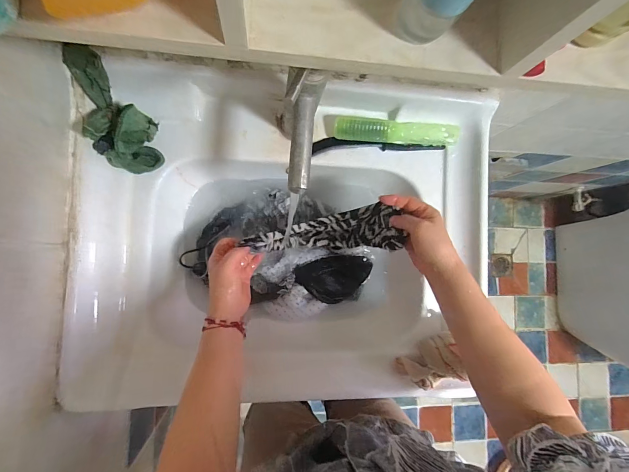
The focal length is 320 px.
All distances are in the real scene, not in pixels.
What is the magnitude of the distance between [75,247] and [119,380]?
0.19m

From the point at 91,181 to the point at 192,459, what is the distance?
367 millimetres

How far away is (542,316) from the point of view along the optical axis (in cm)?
138.4

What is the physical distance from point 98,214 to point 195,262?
0.534ft

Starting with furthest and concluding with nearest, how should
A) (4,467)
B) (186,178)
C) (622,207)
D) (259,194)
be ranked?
(622,207), (259,194), (186,178), (4,467)

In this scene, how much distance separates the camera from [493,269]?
1.42m

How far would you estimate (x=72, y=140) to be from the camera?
42.5 cm

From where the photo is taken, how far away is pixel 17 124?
1.092ft

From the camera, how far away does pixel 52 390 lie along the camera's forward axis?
15.55 inches

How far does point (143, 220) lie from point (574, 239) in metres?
1.58

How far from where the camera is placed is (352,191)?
58.5cm

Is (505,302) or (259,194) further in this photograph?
(505,302)

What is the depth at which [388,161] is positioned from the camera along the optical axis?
1.769 feet

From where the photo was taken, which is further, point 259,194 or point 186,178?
point 259,194

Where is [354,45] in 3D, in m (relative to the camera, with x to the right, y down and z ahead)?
(0.031, -0.146, 0.243)

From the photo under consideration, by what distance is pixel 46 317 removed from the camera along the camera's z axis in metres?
0.38

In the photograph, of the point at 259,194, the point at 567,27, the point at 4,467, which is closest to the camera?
the point at 567,27

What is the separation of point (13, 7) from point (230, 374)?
0.39 metres

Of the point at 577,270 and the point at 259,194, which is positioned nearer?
the point at 259,194

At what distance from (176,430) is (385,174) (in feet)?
1.54

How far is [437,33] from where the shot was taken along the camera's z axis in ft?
0.79

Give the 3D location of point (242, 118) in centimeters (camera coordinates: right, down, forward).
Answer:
(-10.9, -17.8, 48.0)

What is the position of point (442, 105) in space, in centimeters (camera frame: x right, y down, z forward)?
(20.4, -20.8, 50.4)
